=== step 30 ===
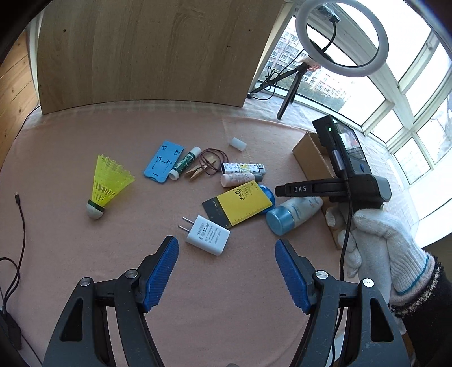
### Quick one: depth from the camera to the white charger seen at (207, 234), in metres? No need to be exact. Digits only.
0.21

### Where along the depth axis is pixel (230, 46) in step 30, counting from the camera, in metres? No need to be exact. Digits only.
0.28

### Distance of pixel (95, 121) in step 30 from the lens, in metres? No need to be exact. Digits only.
0.26

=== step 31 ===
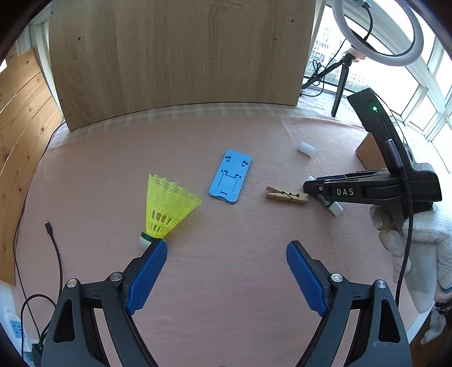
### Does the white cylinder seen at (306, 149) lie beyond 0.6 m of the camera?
no

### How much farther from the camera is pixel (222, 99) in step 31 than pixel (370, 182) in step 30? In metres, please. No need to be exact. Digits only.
0.20

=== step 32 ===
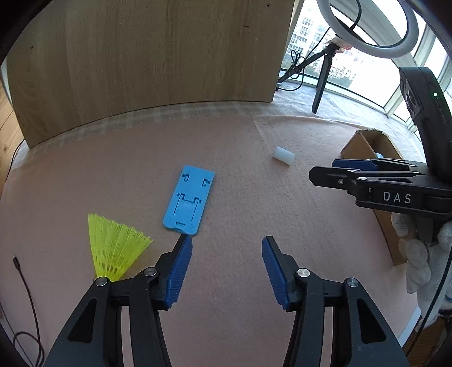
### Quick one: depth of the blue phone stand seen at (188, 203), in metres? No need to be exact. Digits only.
0.18

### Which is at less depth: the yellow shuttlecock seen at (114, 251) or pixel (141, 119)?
yellow shuttlecock seen at (114, 251)

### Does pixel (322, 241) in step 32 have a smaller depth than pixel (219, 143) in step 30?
yes

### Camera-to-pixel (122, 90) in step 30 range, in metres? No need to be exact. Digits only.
0.29

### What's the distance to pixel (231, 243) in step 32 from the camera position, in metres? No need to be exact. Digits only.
0.17

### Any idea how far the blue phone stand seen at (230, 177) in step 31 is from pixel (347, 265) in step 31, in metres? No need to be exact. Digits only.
0.21

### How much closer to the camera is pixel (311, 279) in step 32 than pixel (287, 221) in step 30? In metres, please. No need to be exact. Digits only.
0.19

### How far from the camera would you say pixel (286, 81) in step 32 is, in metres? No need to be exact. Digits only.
0.41

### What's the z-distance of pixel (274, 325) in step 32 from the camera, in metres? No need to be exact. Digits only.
0.14

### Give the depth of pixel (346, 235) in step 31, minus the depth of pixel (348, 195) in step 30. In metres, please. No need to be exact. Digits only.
0.06

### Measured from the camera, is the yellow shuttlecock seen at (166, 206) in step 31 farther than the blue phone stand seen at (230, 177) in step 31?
no

